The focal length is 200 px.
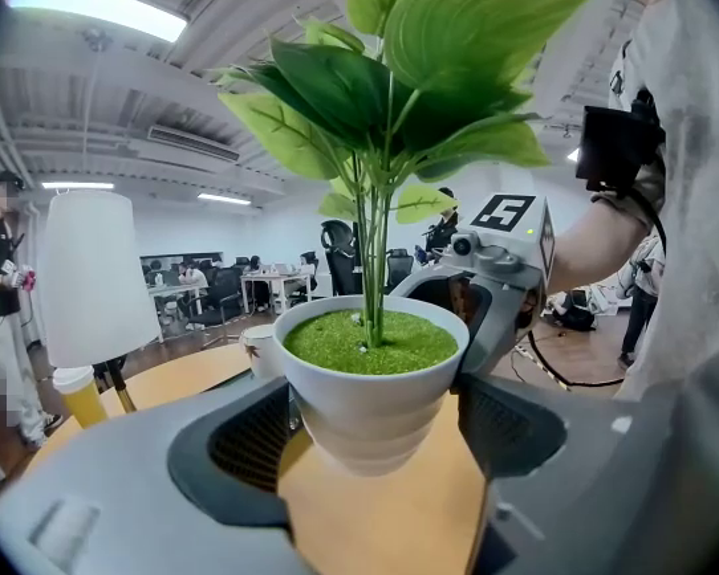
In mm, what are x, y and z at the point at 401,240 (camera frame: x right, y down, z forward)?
(832, -943, 3885)

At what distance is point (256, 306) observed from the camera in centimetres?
393.7

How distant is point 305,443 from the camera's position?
0.28 meters

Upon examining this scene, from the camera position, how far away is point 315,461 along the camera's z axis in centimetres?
24.5

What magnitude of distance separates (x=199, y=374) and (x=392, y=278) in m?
3.60

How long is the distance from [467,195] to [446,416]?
3.86 metres

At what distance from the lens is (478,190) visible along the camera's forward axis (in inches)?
120.49

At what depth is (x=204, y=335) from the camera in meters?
2.68

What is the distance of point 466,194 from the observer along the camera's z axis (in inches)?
124.20

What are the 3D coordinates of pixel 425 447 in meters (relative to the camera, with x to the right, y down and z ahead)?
(0.099, 0.253, 0.261)

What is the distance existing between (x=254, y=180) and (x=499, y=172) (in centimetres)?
494.8

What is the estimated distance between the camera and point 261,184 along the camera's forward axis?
13.136 feet

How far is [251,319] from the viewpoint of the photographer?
3595 mm

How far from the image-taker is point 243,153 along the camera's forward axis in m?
2.90

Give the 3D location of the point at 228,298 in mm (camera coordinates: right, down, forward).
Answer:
(-1501, 139, 2105)

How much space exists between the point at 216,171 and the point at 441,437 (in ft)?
14.16
